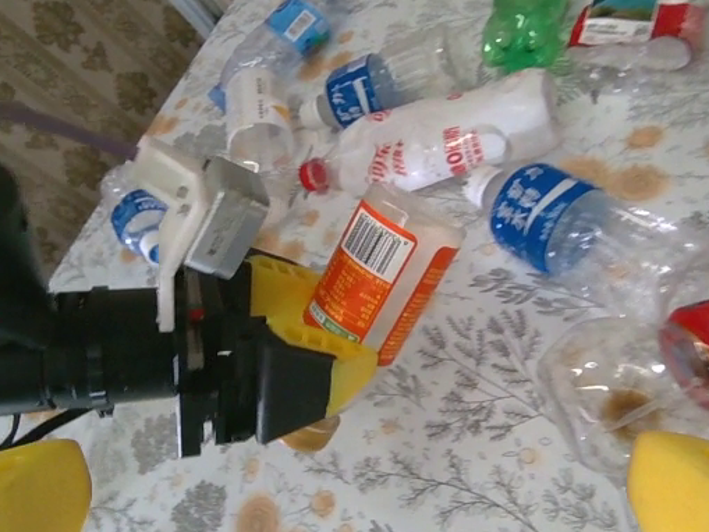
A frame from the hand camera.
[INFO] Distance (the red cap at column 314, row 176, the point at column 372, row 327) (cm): 26.2
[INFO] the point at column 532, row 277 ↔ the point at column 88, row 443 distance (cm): 45.0
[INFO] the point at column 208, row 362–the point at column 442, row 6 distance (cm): 47.7
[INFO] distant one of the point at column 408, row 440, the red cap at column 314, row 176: red cap at column 314, row 176
